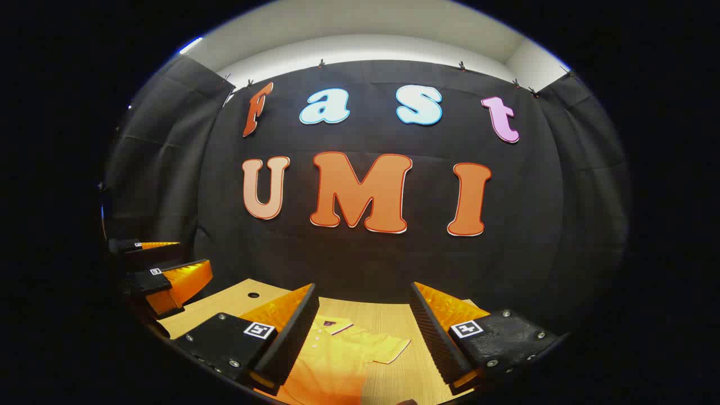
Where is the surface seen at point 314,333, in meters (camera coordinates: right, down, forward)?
(-0.144, 0.447, 0.418)

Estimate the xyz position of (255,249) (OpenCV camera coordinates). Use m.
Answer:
(-0.491, 0.223, 0.720)

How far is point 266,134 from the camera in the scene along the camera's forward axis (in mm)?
692

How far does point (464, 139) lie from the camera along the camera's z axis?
0.61 metres

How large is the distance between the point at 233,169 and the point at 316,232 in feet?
1.70

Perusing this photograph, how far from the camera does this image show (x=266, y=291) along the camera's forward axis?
65.6cm

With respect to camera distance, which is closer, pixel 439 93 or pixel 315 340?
pixel 315 340

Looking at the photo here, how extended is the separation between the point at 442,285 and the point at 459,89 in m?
1.04

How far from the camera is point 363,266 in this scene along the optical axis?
668mm

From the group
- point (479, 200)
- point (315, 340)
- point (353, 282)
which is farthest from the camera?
point (353, 282)

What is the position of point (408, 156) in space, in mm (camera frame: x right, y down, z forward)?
(178, -216, 632)

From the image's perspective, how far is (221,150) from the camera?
62.7cm

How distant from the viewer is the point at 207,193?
0.61 metres

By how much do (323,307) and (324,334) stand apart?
0.626 feet

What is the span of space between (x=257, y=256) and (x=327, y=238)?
1.245 feet

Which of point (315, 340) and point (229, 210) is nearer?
point (315, 340)

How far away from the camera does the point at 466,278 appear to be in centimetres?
62.0

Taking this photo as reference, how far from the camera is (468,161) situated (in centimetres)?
60.6

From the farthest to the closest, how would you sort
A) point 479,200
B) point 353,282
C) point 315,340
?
point 353,282 → point 479,200 → point 315,340

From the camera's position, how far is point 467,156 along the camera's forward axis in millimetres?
606

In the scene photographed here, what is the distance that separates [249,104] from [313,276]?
1.02m

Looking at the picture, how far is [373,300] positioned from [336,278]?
0.641 ft
